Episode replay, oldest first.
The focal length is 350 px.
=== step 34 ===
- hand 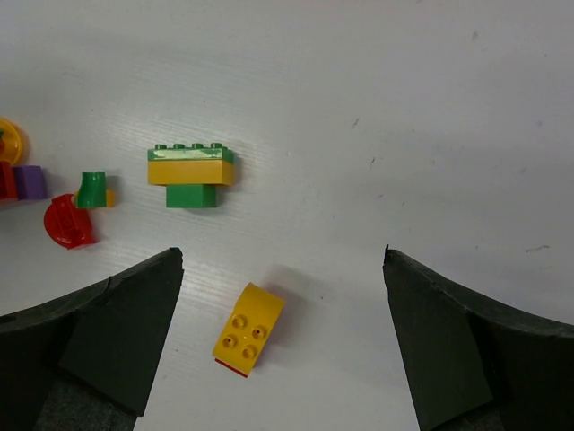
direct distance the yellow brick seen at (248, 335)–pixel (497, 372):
8 in
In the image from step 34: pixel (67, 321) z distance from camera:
3 in
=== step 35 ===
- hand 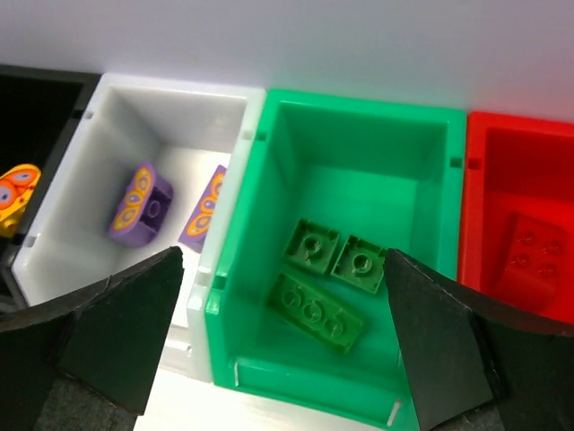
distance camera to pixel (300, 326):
9 in
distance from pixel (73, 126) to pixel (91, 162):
1 in
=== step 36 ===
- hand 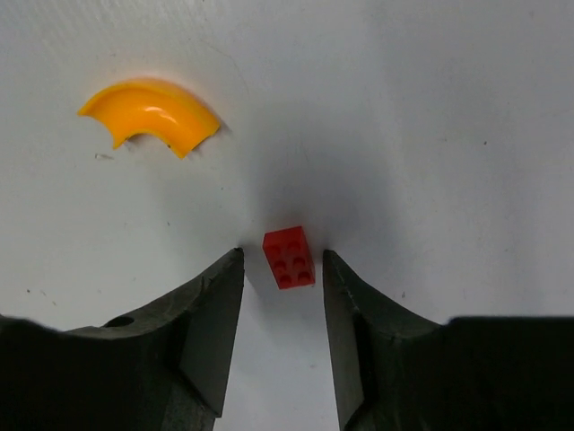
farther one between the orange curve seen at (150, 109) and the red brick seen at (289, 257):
the red brick
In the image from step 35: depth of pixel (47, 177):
9 in
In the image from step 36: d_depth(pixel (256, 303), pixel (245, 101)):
2 in
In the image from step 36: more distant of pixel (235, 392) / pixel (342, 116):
pixel (235, 392)
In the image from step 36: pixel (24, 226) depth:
6 in
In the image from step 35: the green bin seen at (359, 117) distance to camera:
8 in
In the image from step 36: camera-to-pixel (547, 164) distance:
5 in
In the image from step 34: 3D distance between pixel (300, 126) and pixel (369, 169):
3 in
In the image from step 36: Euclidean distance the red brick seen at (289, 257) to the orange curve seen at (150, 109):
3 in
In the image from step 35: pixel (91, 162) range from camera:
9 in
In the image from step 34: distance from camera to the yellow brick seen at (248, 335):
10 in
